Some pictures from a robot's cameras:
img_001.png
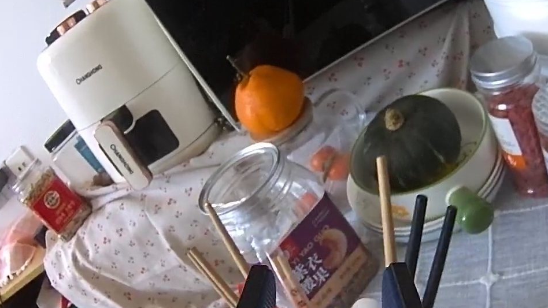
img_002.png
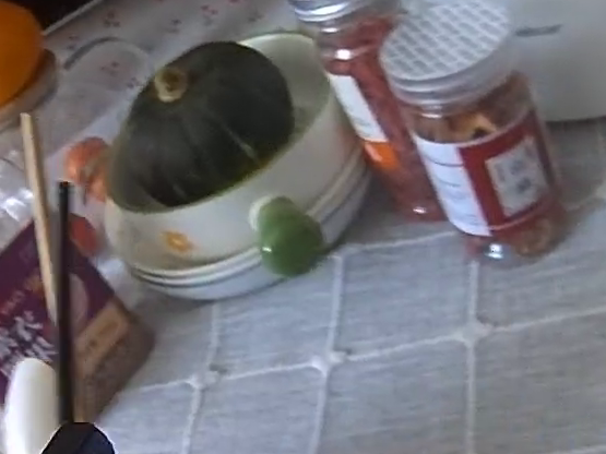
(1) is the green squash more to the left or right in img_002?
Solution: Left
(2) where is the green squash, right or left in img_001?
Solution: Right
